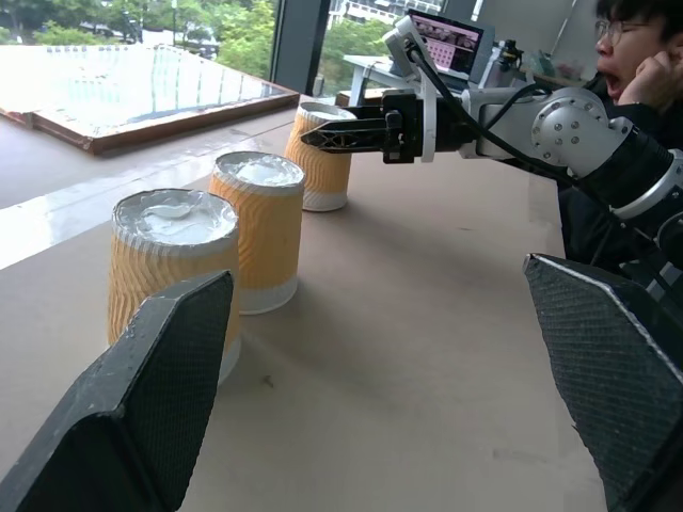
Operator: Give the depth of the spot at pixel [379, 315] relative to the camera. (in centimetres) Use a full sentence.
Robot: Seen from the camera, the spot at pixel [379, 315] lies at a depth of 29.3 centimetres.
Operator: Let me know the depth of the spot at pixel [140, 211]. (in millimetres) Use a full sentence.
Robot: Looking through the camera, the spot at pixel [140, 211] is about 189 millimetres away.
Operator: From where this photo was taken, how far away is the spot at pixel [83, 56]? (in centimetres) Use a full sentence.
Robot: The spot at pixel [83, 56] sits 61.7 centimetres from the camera.
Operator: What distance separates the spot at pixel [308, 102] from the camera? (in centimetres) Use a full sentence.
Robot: Seen from the camera, the spot at pixel [308, 102] lies at a depth of 38.1 centimetres.
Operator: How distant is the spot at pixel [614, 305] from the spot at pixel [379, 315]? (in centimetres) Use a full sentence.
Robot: The real-world distance between the spot at pixel [379, 315] and the spot at pixel [614, 305] is approximately 22.7 centimetres.
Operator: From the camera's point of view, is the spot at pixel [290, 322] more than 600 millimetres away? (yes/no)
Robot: No.
